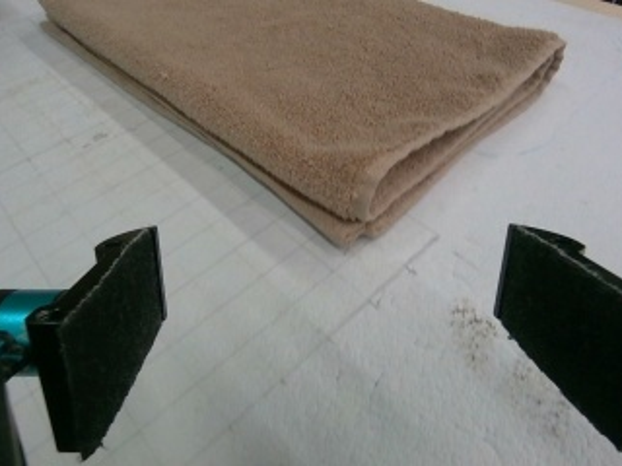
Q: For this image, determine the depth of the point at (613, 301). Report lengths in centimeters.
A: 7.3
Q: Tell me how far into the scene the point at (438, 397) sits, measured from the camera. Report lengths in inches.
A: 5.8
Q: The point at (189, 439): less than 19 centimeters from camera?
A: Yep
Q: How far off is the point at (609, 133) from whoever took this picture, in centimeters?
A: 24.1
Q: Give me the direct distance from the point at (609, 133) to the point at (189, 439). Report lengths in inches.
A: 10.2
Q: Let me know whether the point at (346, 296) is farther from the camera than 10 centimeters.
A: Yep
